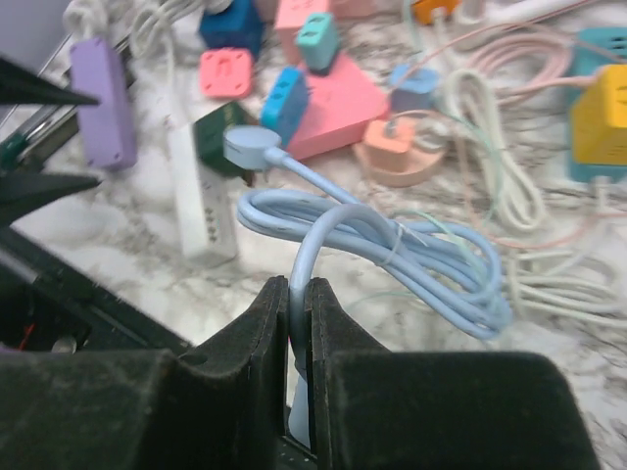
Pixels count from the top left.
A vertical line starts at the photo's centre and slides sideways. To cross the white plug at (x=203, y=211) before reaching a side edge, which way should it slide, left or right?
left
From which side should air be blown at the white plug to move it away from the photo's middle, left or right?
right
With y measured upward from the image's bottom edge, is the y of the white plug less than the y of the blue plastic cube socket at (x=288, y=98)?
yes
